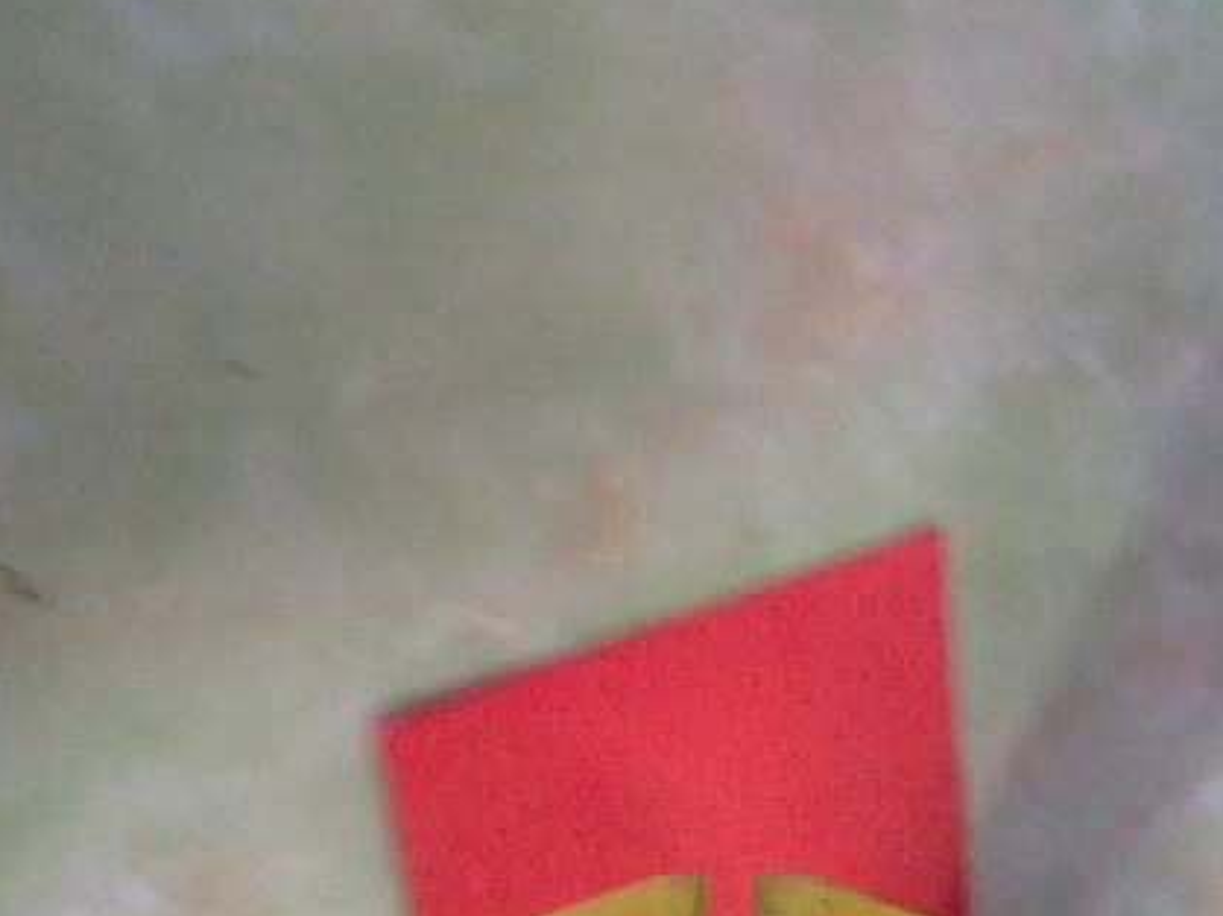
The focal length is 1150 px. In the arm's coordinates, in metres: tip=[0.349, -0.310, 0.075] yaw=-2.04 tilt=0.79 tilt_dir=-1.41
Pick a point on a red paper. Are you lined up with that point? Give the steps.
Red paper: pixel (753, 736)
Where the gripper would land if it went straight down: (433, 714)
Gap right in the image ≈ 0.051 m
Gap up in the image ≈ -0.011 m
Image right, in the arm's axes = (cos(yaw), sin(yaw)) = (cos(-2.04), sin(-2.04)) = (-0.452, -0.892)
Image up, in the arm's axes = (-sin(yaw), cos(yaw)) = (0.892, -0.452)
Move = gap right × image right + gap up × image up = 0.051 × (-0.452, -0.892) + (-0.011) × (0.892, -0.452) = (-0.033, -0.041) m
Goal = tip + move = (0.349, -0.310) + (-0.033, -0.041) = (0.316, -0.351) m
Distance to move = √((-0.033)² + (-0.041)²) = 0.053 m
Lined up (within 0.02 m)? 0.053 ≥ 0.02, so no
